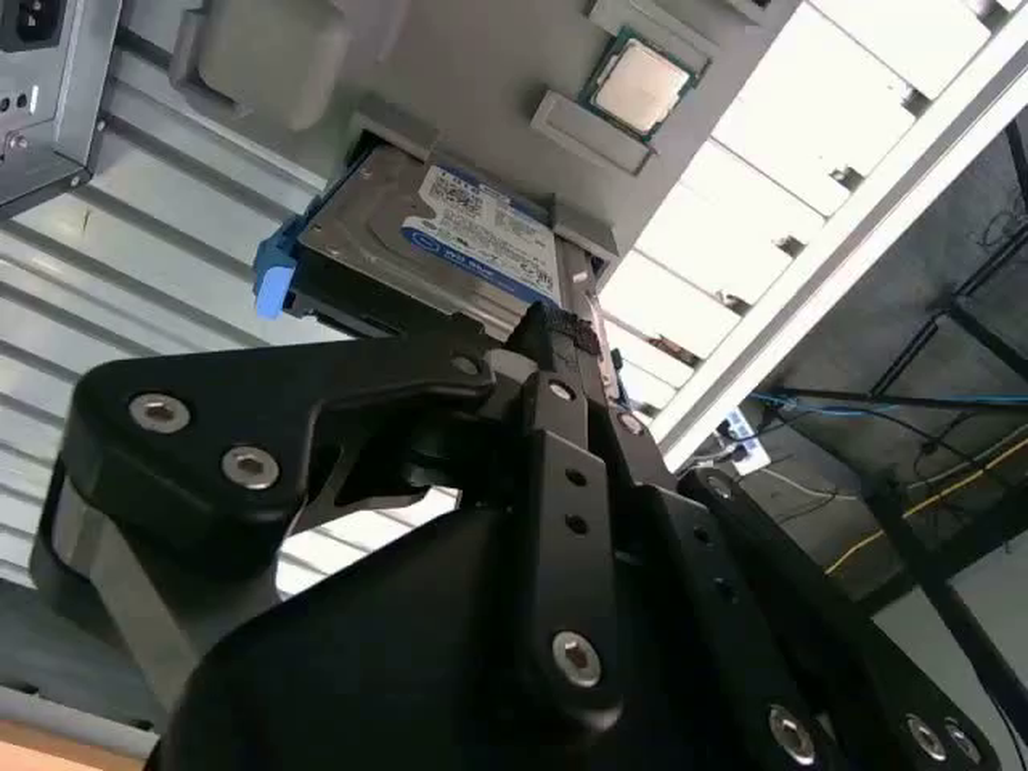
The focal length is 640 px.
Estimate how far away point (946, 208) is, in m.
1.138
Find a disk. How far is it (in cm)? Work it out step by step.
Pixel: (466, 243)
Edges: (339, 188), (563, 290)
Span in the image = √((563 − 339)² + (290 − 188)²) = 246 px
Actual span ≈ 8.3 cm
Distance from the camera = focal length × actual span ÷ span in the image = 640 × 8.3 ÷ 246 = 21.6 cm
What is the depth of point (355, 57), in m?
0.274
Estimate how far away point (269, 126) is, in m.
0.292
